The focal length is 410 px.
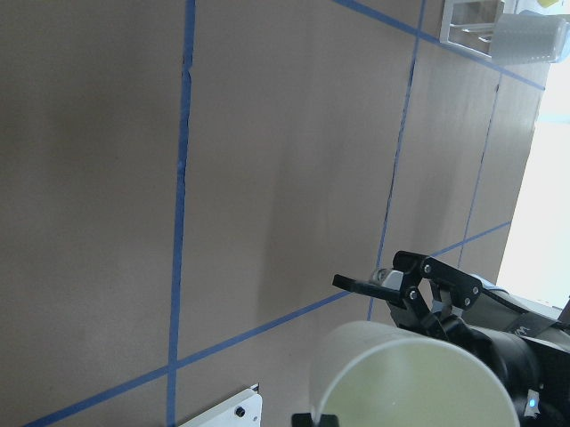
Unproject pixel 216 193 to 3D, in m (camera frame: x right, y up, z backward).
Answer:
(-0.068, 0.022, -0.409)

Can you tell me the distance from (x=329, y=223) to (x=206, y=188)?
0.219 m

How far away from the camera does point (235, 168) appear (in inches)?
16.50

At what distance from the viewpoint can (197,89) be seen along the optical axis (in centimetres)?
36.4

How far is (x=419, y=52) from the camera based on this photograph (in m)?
0.622

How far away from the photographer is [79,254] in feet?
1.066

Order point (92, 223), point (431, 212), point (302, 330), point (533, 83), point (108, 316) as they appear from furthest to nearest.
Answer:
1. point (533, 83)
2. point (431, 212)
3. point (302, 330)
4. point (108, 316)
5. point (92, 223)

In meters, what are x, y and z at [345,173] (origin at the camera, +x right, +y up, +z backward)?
(0.081, 0.058, -0.561)

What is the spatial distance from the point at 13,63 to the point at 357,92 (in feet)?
1.268

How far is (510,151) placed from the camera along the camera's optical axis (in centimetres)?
108.4

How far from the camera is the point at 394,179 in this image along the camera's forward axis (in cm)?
66.7

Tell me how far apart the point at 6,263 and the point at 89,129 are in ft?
0.365

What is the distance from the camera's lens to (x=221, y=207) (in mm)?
418

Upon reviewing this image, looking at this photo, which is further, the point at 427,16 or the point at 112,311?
the point at 427,16

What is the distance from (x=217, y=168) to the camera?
1.319ft

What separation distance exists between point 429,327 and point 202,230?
0.226 m

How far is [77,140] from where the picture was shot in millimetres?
303

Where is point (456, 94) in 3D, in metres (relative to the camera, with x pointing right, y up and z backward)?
(0.312, 0.222, -0.756)

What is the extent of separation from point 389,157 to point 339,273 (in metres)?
0.194

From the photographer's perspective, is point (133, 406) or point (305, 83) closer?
point (133, 406)

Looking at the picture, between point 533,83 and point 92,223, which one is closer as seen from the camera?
point 92,223

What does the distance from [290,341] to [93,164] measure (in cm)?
36.1

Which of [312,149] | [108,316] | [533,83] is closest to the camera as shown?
[108,316]
